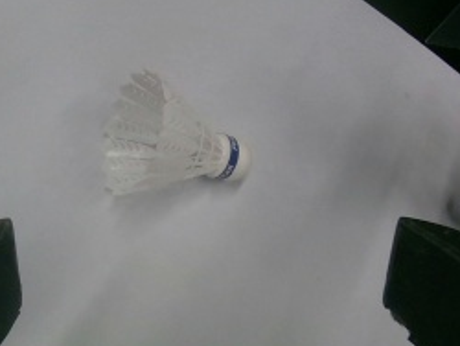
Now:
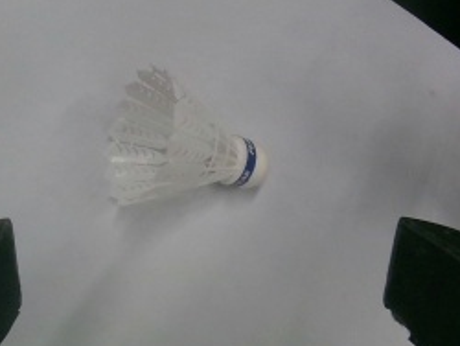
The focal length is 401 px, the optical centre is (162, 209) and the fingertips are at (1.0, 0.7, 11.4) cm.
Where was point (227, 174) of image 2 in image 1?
[212, 168]
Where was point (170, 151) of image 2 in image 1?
[160, 147]
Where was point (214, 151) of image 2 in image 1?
[200, 147]
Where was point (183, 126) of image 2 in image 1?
[171, 124]
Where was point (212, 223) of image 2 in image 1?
[200, 213]
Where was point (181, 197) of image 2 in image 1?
[170, 189]
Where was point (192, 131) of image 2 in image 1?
[179, 129]
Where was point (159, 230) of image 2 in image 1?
[150, 219]
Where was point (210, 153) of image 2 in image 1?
[196, 149]
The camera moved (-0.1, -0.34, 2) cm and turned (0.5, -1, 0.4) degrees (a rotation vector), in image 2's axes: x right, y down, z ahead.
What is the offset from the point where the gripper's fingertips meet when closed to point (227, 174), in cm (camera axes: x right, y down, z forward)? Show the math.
Same point in image 1: (212, 168)
Lens distortion: small
With the camera's turn undone = (212, 168) rotated by (-0.5, 1, -0.4) degrees = (219, 171)
Parallax in x = 219 - 227 = -8 px, too small to triangulate
Depth ≈ 20.0 cm
Right of the camera = (x - centre x) · depth / focal length = (227 - 162) · 20.0 / 401 = 3.2 cm
Down from the camera = (y - centre y) · depth / focal length = (174 - 209) · 20.0 / 401 = -1.7 cm
From the fingertips = (right, down, depth) - fingertips = (3.2, -1.7, 20.0) - (1.0, 0.7, 11.4) = (2.2, -2.4, 8.6) cm
Would closing now pinch that exact spot? no
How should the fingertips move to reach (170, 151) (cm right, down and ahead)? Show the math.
Same point in image 1: (160, 147)
Lens distortion: small
With the camera's turn undone = (160, 147) rotated by (-0.5, 1, -0.4) degrees = (167, 151)
Parallax in x = 167 - 170 = -3 px, too small to triangulate
Depth ≈ 16.6 cm
Right of the camera = (x - centre x) · depth / focal length = (170 - 162) · 16.6 / 401 = 0.3 cm
Down from the camera = (y - centre y) · depth / focal length = (151 - 209) · 16.6 / 401 = -2.4 cm
From the fingertips = (right, down, depth) - fingertips = (0.3, -2.4, 16.6) - (1.0, 0.7, 11.4) = (-0.7, -3.1, 5.2) cm
Would closing now pinch that exact spot? no
